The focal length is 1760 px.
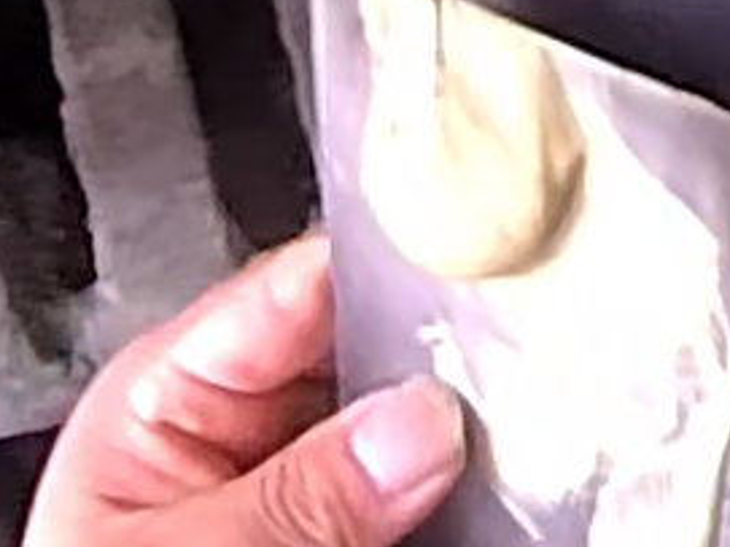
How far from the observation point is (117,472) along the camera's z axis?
30.8 cm

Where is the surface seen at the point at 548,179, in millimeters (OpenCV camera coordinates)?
(26, -13, 251)

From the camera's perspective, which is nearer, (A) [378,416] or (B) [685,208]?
(B) [685,208]

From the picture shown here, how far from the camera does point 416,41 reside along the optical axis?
25.6 centimetres

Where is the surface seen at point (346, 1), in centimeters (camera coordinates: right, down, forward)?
(-0.3, -4.0, 26.4)

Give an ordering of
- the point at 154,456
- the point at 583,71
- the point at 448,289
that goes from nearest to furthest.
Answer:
the point at 583,71 → the point at 448,289 → the point at 154,456

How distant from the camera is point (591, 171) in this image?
0.821 feet

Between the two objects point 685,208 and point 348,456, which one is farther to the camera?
point 348,456

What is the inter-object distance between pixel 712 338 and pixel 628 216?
2.1 centimetres

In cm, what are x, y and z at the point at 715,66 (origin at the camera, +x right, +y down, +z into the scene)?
(5.4, -3.2, 26.9)

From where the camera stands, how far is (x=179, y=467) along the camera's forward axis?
12.11 inches

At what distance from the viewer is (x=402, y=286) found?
0.284m

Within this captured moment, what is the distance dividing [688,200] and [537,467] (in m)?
0.062

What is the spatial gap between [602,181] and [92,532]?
11.1 centimetres

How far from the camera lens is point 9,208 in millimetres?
989

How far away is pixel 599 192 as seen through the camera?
0.826 ft

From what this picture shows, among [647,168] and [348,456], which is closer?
[647,168]

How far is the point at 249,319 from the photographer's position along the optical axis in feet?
0.985

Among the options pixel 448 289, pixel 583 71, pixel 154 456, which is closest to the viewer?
pixel 583 71

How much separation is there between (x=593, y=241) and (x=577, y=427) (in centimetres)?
3.6

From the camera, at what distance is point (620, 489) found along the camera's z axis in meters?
0.278

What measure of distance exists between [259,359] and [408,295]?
0.033m
